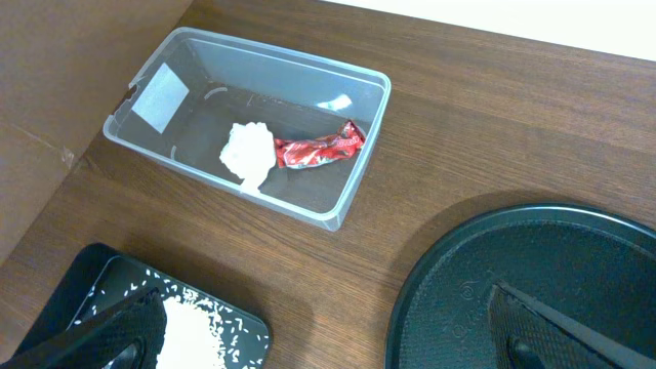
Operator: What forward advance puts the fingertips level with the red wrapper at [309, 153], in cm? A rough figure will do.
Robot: 34 centimeters.
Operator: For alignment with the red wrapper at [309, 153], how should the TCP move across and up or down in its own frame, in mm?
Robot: Left 26 millimeters, down 80 millimeters.
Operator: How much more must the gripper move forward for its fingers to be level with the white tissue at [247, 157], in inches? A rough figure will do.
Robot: 14 inches.
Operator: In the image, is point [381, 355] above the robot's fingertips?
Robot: No.
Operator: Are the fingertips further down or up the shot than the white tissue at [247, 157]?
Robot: Down.
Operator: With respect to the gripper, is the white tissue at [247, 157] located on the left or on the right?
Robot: Left.
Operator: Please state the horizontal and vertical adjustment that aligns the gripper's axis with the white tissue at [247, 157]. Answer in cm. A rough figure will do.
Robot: Left 11 centimeters, down 9 centimeters.
